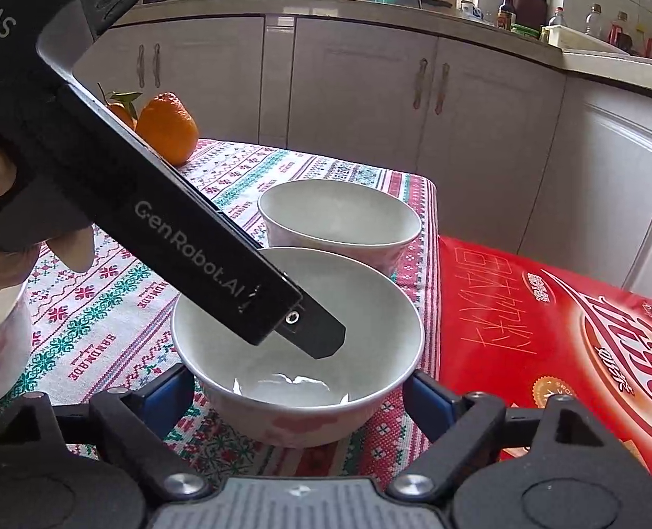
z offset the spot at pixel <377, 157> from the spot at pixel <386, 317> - 91.1 centimetres
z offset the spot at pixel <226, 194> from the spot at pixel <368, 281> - 21.3 centimetres
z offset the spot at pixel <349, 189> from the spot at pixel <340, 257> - 11.7 centimetres
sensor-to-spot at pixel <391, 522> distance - 4.5 centimetres
